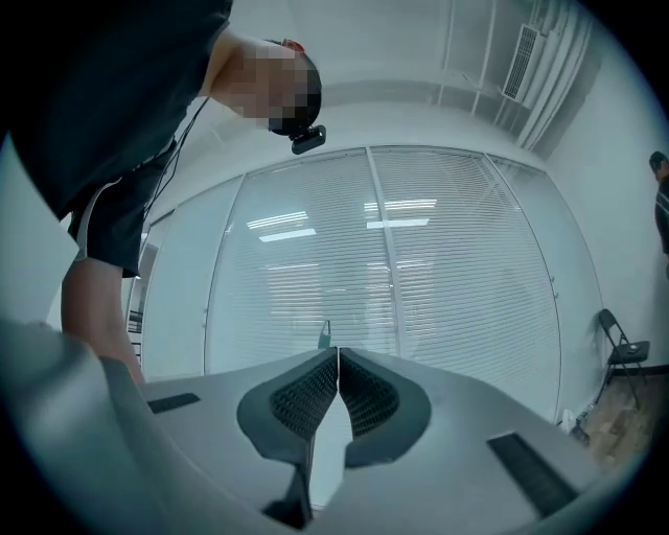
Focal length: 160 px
In this photo, does pixel (213, 366) lie less than 400 millimetres from the point the shot was taken from? Write 1 for yes and 0 for no. -> 0
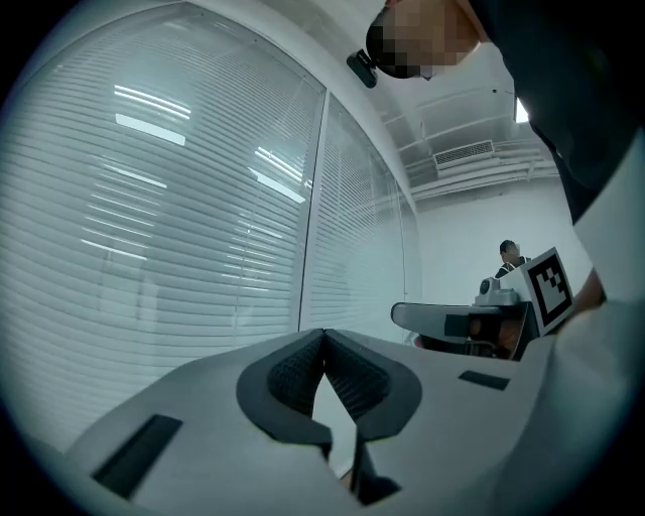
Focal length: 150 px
In this photo, does pixel (404, 198) lie less than 3000 millimetres from the point the shot was taken from? Write 1 for yes and 0 for no. -> 1
